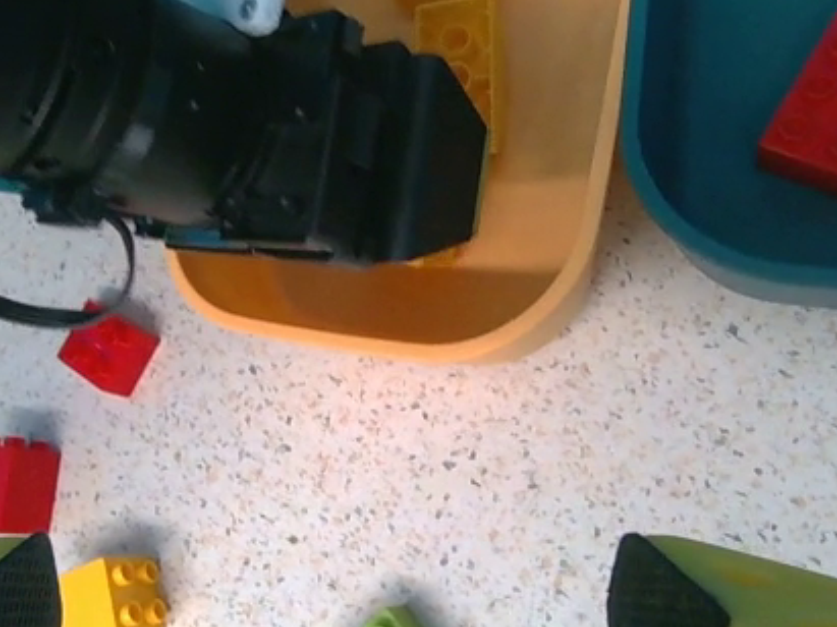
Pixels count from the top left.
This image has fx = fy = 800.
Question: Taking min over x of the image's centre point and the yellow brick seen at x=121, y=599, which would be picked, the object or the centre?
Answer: the object

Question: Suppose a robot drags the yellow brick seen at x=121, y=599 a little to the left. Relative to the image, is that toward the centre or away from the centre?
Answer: away from the centre

